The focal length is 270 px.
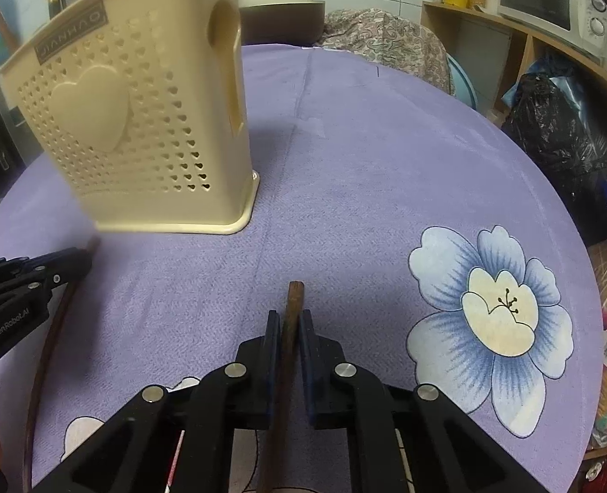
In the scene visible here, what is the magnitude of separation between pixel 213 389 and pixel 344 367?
0.131 ft

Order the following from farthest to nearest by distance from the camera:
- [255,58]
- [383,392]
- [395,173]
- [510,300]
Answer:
[255,58] → [395,173] → [510,300] → [383,392]

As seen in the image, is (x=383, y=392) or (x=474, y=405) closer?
(x=383, y=392)

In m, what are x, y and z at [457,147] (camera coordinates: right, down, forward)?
(0.154, -0.098, 0.221)

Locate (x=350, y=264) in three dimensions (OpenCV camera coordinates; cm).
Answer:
(2.6, 1.0, 14.8)

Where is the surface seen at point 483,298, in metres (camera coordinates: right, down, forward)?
(0.108, 0.030, 0.132)

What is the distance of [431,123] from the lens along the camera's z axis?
0.247 m

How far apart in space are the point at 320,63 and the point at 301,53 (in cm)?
7.0

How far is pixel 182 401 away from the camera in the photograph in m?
0.063

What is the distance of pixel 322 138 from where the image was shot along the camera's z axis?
224mm

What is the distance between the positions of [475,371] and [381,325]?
6.0 cm

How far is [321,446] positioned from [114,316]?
0.436 ft

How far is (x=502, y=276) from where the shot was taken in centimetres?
13.9

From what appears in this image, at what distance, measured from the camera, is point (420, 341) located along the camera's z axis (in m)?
0.120

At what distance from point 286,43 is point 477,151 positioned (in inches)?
21.40

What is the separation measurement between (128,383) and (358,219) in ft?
0.543

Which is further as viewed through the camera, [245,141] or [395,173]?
[395,173]

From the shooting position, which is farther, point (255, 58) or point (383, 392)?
point (255, 58)

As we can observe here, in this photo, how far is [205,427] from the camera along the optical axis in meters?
0.050

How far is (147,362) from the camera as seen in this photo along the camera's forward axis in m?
0.112

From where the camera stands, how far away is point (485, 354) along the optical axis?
0.112 m

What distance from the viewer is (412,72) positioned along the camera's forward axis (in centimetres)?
56.3

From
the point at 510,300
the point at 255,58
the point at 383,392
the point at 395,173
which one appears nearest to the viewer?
the point at 383,392
